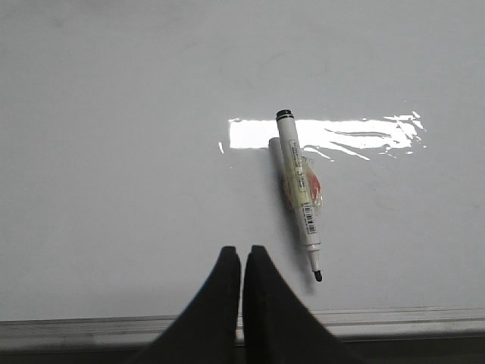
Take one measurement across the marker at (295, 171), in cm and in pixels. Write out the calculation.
True size: about 13.8 cm
Endpoints: (281, 110), (320, 281)
Size in the image = sqrt((320 - 281)^2 + (281 - 110)^2) = 175 px
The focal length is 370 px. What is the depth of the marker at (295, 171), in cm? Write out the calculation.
Depth = focal length * true size / size in the image = 370 * 13.8 / 175 = 29.2 cm
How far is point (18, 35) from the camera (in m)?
0.35
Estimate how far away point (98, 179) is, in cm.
30.4
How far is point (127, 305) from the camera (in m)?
0.27
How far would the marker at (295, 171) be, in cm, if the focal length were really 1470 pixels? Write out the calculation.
Depth = focal length * true size / size in the image = 1470 * 13.8 / 175 = 115.9 cm
